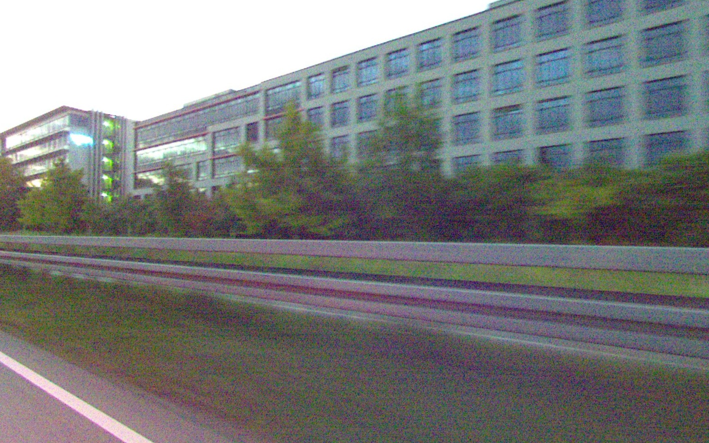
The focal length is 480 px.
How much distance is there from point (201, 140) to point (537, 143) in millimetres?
43398

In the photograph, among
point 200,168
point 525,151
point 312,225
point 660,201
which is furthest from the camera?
point 200,168

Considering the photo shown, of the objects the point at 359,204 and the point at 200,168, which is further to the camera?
the point at 200,168

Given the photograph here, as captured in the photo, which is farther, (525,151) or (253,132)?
(253,132)

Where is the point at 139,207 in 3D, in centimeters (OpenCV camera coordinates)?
(-2666, -169, 5890)

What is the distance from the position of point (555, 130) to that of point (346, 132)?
1972 cm

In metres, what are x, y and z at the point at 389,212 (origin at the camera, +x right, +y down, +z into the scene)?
(1.96, -0.48, 26.83)

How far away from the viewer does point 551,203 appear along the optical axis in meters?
25.3

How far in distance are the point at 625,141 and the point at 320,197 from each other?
20739mm

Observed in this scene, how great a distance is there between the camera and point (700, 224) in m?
22.3

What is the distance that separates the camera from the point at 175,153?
66.9 m

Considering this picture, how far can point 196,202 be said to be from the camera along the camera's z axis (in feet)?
146

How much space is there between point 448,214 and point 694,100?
54.4 feet

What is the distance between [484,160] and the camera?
37950 millimetres

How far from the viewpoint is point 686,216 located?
22.3m

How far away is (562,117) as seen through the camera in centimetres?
3958

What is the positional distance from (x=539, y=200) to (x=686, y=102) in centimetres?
1876

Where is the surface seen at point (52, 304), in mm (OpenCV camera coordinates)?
(-5692, 1505, 8936)

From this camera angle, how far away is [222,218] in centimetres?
3917

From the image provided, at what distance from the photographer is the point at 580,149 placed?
33.6m

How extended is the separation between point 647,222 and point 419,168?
11396mm

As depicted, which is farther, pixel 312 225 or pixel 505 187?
pixel 312 225

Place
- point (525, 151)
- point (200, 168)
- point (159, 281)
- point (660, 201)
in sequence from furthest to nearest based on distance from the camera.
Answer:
point (200, 168) → point (525, 151) → point (660, 201) → point (159, 281)
